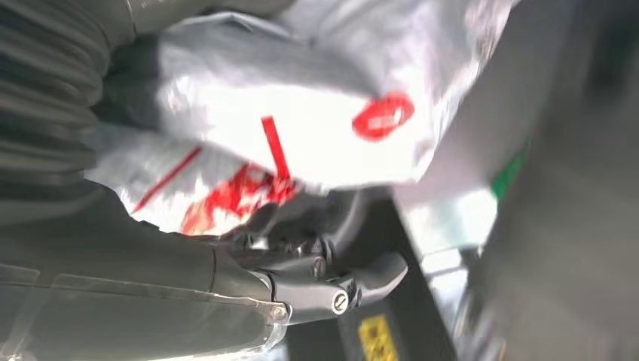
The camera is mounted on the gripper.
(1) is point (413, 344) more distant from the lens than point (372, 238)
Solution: No
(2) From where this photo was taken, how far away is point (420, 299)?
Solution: Approximately 0.297 m
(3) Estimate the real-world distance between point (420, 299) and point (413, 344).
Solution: Approximately 0.039 m
